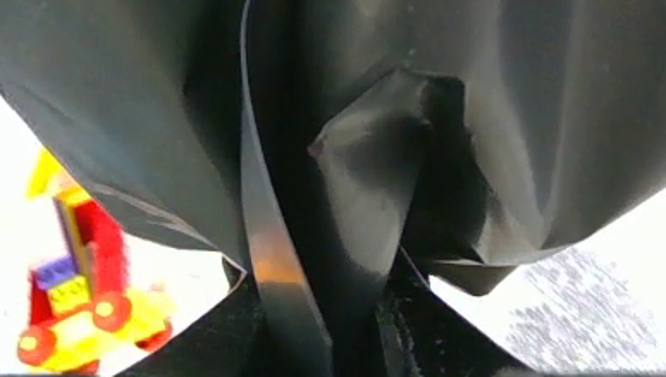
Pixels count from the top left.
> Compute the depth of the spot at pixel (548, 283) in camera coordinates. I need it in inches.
18.2 in.
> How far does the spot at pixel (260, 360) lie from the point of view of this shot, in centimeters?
8.3 cm.
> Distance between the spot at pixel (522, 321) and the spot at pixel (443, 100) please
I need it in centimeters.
39.1 cm.
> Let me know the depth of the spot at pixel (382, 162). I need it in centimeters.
9.8 cm.
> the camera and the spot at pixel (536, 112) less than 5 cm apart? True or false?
False.
